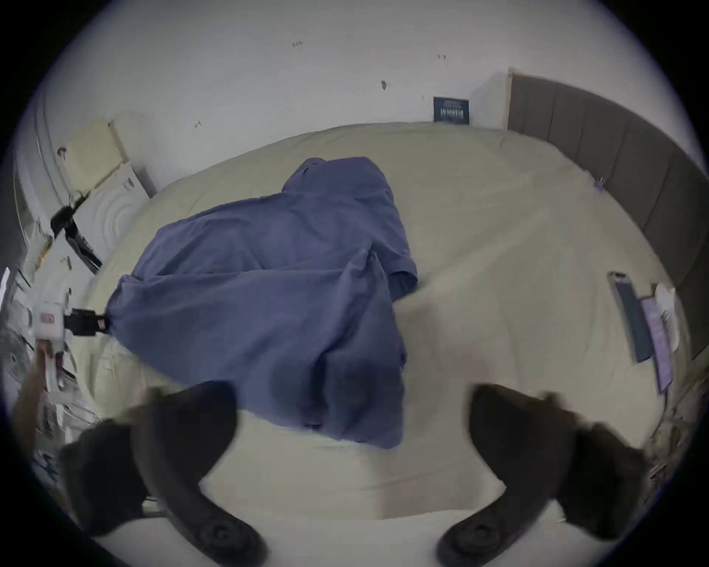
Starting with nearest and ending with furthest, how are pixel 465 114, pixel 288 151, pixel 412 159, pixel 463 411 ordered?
pixel 463 411 → pixel 412 159 → pixel 288 151 → pixel 465 114

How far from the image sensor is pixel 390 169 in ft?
1.17

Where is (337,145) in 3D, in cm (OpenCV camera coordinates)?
(-4.9, -38.8, 50.8)

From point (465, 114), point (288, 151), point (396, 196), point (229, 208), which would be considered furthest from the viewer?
point (465, 114)

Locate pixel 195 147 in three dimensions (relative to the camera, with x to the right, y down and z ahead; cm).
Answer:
(-90.5, -77.7, 79.5)

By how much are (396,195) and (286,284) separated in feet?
0.67

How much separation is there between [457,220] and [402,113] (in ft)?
2.75

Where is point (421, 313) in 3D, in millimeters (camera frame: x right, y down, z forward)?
(60, 27, 180)

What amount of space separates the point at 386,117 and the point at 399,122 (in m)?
0.10

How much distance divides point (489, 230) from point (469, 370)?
17.7 centimetres

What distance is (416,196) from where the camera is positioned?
28.7 cm

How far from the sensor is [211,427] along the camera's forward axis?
0.219 ft

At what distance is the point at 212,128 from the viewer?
0.73 metres

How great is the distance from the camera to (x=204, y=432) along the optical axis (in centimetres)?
6.2

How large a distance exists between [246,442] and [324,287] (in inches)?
6.68

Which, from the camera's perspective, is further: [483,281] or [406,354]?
[483,281]

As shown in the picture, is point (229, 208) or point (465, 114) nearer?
point (229, 208)

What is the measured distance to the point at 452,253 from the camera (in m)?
0.21

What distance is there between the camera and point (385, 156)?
40.2cm

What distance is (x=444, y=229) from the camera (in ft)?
0.78

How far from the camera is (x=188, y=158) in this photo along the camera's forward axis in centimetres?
83.6

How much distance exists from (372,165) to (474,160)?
25.2cm

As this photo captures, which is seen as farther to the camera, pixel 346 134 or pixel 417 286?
pixel 346 134
